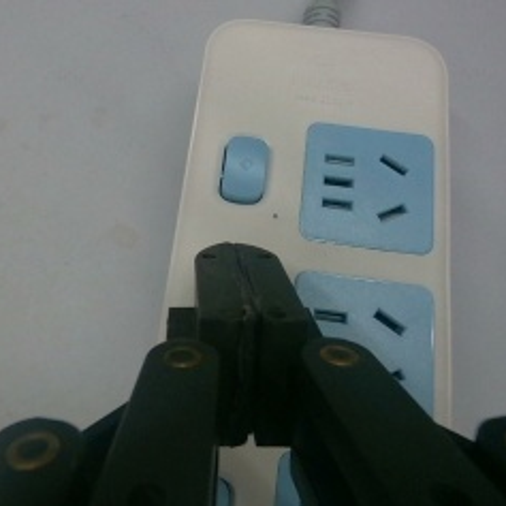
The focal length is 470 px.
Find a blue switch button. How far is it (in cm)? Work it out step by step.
Position in the image: (244, 176)
Endpoints: (222, 167), (264, 173)
Size in the image = √((264 - 222)² + (173 - 167)²) = 42 px
Real size ≈ 1.1 cm
Distance from the camera = focal length · real size / size in the image = 470 · 1.1 / 42 = 12.3 cm
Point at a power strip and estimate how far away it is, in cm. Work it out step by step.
Position in the image: (317, 184)
Endpoints: (182, 203), (447, 233)
Size in the image = √((447 - 182)² + (233 - 203)²) = 267 px
Real size ≈ 6.8 cm
Distance from the camera = focal length · real size / size in the image = 470 · 6.8 / 267 = 12.0 cm
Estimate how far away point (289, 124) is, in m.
0.128
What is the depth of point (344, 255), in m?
0.116
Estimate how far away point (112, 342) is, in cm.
14.2
